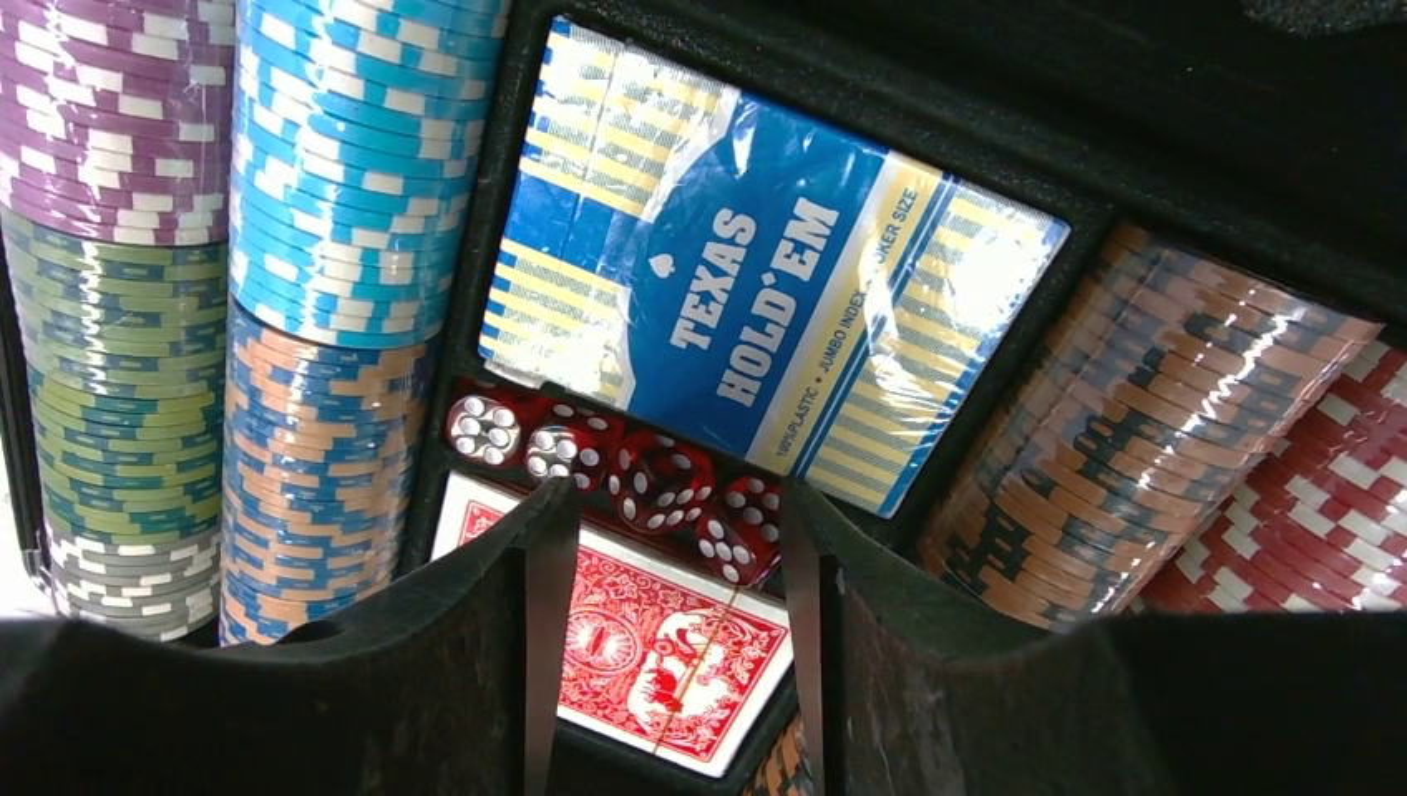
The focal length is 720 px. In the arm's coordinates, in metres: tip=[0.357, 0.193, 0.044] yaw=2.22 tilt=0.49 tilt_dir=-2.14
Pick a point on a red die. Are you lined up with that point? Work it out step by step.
Red die: at (661, 471)
Spot straight below the gripper: (685, 485)
Offset right in the picture ≈ -0.005 m
Offset up in the picture ≈ 0.004 m
Picture right, in the arm's axes = (cos(yaw), sin(yaw)) = (cos(2.22), sin(2.22)) = (-0.605, 0.797)
Picture up, in the arm's axes = (-sin(yaw), cos(yaw)) = (-0.797, -0.605)
Move = offset right × picture right + offset up × picture up = -0.005 × (-0.605, 0.797) + 0.004 × (-0.797, -0.605) = (0.000, -0.006) m
New position = tip + move = (0.357, 0.193) + (0.000, -0.006) = (0.357, 0.187) m
Distance to move = √(0.000² + (-0.006)²) = 0.006 m
Lined up (within 0.02 m)? 0.006 < 0.02, so yes
